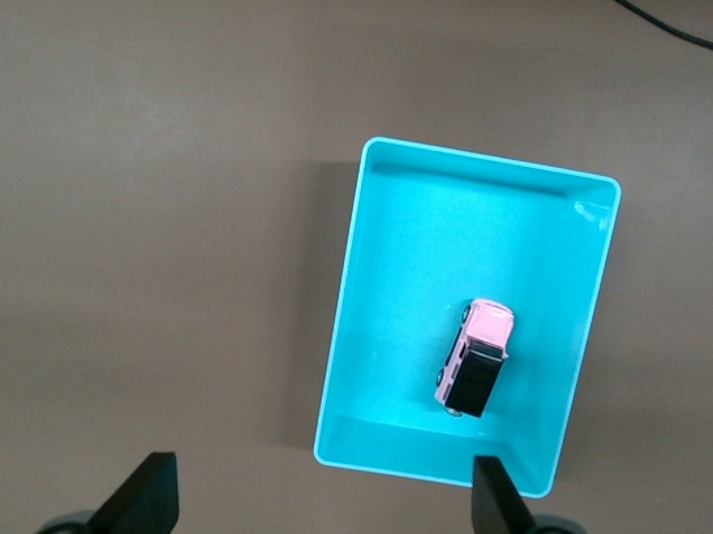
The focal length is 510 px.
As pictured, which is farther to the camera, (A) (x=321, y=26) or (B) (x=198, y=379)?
(B) (x=198, y=379)

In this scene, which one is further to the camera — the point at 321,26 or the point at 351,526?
the point at 351,526

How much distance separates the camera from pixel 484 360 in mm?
525

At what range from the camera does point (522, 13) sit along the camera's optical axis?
54.4 cm

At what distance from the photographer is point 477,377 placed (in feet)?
1.732

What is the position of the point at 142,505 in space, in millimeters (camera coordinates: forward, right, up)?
(125, -54, -60)

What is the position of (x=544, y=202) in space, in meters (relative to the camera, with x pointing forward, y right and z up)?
(0.563, 0.210, 0.072)

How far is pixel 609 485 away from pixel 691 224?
0.323 meters

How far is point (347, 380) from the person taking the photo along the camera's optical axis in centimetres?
58.8

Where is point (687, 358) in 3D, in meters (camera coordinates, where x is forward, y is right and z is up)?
(0.578, 0.388, -0.108)

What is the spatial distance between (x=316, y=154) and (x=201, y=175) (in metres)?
0.130

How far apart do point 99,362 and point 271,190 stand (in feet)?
0.942

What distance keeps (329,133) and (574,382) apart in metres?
0.360

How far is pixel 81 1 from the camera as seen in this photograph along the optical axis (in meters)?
0.550

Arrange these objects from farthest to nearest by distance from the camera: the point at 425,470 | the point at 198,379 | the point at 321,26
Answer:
1. the point at 198,379
2. the point at 321,26
3. the point at 425,470

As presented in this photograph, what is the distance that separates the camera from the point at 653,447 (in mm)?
589

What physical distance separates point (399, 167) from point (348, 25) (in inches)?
6.35

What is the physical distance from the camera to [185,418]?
0.594 meters

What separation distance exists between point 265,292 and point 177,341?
0.390 ft

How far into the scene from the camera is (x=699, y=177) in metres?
0.558

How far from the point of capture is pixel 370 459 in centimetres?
50.5

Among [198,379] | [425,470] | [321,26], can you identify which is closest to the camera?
[425,470]

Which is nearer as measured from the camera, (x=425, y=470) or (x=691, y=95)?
(x=425, y=470)
